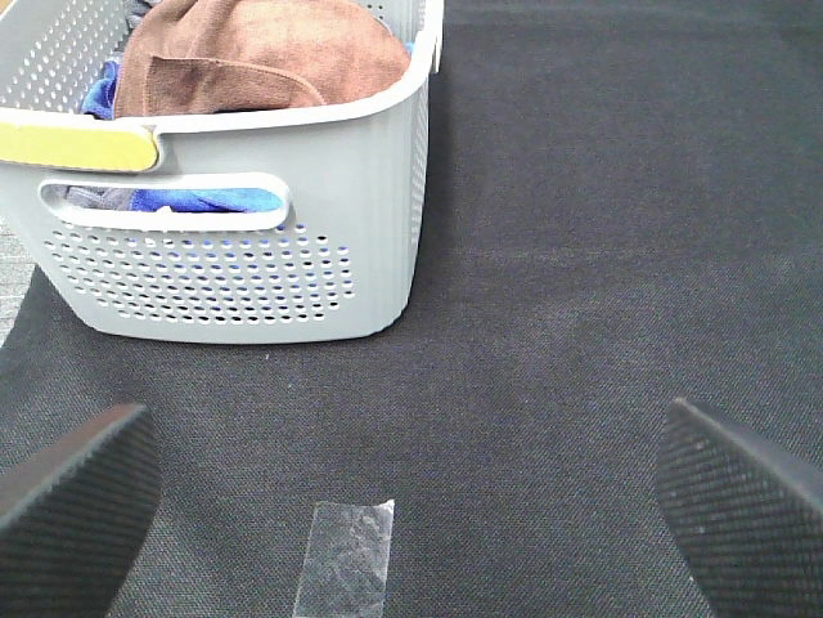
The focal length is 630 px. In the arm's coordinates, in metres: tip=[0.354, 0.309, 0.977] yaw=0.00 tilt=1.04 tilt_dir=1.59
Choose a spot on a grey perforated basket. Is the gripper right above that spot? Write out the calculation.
Grey perforated basket: pixel (233, 264)
Spot straight below the gripper: below the picture
Gap right in the picture ≈ -0.097 m
Gap up in the picture ≈ 0.173 m
Picture right, in the arm's axes = (cos(yaw), sin(yaw)) = (cos(0.00), sin(0.00)) = (1.000, 0.000)
Picture up, in the arm's axes = (-sin(yaw), cos(yaw)) = (0.000, 1.000)
Move = gap right × picture right + gap up × picture up = -0.097 × (1.000, 0.000) + 0.173 × (0.000, 1.000) = (-0.097, 0.173) m
Goal = tip + move = (0.354, 0.309) + (-0.097, 0.173) = (0.257, 0.482) m
Distance to move = √((-0.097)² + 0.173²) = 0.198 m
Lined up (within 0.02 m)? 0.198 ≥ 0.02, so no
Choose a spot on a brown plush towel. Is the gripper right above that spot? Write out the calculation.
Brown plush towel: pixel (256, 50)
Spot straight below the gripper: below the picture
Gap right in the picture ≈ -0.110 m
Gap up in the picture ≈ 0.364 m
Picture right, in the arm's axes = (cos(yaw), sin(yaw)) = (cos(0.00), sin(0.00)) = (1.000, 0.000)
Picture up, in the arm's axes = (-sin(yaw), cos(yaw)) = (0.000, 1.000)
Move = gap right × picture right + gap up × picture up = -0.110 × (1.000, 0.000) + 0.364 × (0.000, 1.000) = (-0.110, 0.364) m
Goal = tip + move = (0.354, 0.309) + (-0.110, 0.364) = (0.244, 0.673) m
Distance to move = √((-0.110)² + 0.364²) = 0.380 m
Lined up (within 0.02 m)? 0.380 ≥ 0.02, so no
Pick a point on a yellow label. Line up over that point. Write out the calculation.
Yellow label: pixel (76, 139)
Spot straight below the gripper: below the picture
Gap right in the picture ≈ -0.137 m
Gap up in the picture ≈ 0.160 m
Picture right, in the arm's axes = (cos(yaw), sin(yaw)) = (cos(0.00), sin(0.00)) = (1.000, 0.000)
Picture up, in the arm's axes = (-sin(yaw), cos(yaw)) = (0.000, 1.000)
Move = gap right × picture right + gap up × picture up = -0.137 × (1.000, 0.000) + 0.160 × (0.000, 1.000) = (-0.137, 0.160) m
Goal = tip + move = (0.354, 0.309) + (-0.137, 0.160) = (0.217, 0.469) m
Distance to move = √((-0.137)² + 0.160²) = 0.211 m
Already lined up (within 0.02 m)? 0.211 ≥ 0.02, so no
